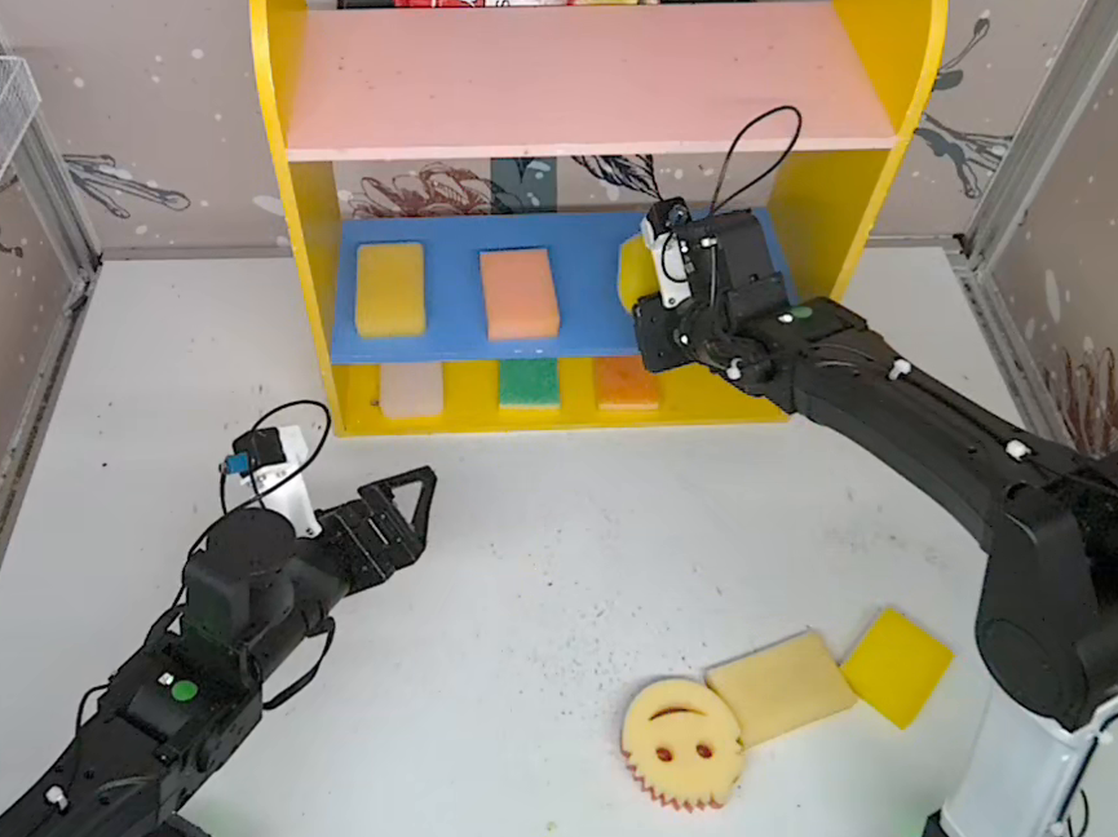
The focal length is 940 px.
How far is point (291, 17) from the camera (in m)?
0.853
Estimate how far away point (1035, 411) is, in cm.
111.3
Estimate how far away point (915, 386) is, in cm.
59.4
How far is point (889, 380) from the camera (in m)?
0.602
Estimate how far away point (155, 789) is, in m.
0.542
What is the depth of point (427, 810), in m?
0.806
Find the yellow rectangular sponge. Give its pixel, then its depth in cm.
(390, 288), 97.6 cm
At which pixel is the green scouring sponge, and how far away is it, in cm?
(526, 382), 106.7 cm
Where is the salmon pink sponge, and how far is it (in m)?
(520, 289), 0.967 m
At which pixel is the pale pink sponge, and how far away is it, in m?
(410, 389), 1.048 m
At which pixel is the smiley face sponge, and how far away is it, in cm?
(684, 743), 81.4 cm
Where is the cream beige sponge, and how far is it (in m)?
(785, 685), 0.858 m
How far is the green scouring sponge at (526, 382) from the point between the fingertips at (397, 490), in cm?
30.9
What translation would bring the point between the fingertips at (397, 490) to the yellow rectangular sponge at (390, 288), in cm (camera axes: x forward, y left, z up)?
18.3, 2.4, 17.8
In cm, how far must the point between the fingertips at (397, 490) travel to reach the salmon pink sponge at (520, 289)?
27.1
